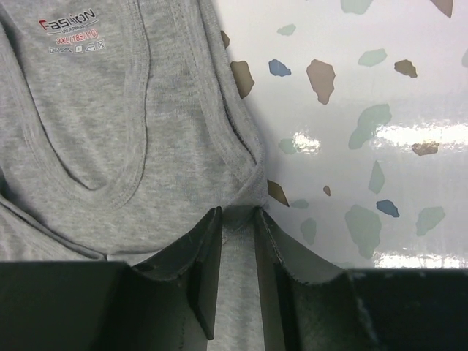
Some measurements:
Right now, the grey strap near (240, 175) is 2 cm from the gripper tips.
